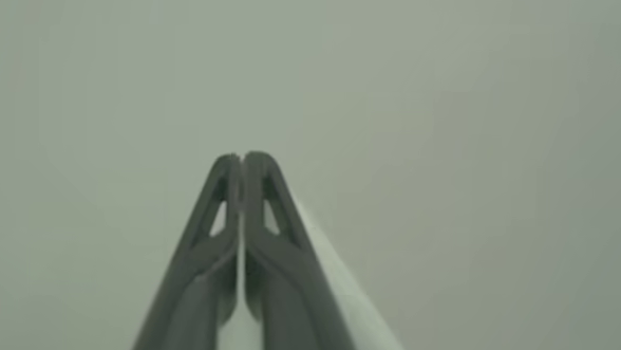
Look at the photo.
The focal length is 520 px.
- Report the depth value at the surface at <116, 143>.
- roughly 32.5 centimeters
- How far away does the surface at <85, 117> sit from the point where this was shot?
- roughly 31.6 centimeters
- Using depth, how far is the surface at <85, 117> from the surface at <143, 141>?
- roughly 4.0 centimeters
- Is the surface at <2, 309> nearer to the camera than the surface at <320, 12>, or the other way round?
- the surface at <2, 309>
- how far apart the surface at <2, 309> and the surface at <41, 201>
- roughly 7.2 centimeters
